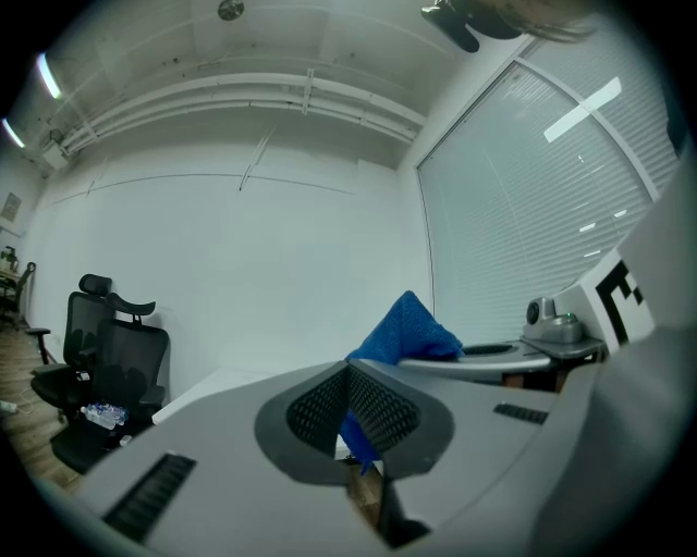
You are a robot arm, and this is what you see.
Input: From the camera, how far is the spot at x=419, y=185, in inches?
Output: around 48.2 inches
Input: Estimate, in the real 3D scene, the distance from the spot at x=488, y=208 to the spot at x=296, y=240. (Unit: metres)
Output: around 1.191 metres
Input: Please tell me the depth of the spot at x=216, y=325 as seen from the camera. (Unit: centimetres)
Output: around 82.8 centimetres
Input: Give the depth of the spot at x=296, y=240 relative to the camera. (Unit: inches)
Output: around 43.5 inches
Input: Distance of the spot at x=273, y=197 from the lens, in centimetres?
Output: around 111.9 centimetres
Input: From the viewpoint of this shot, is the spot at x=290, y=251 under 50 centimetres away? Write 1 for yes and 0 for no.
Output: 0
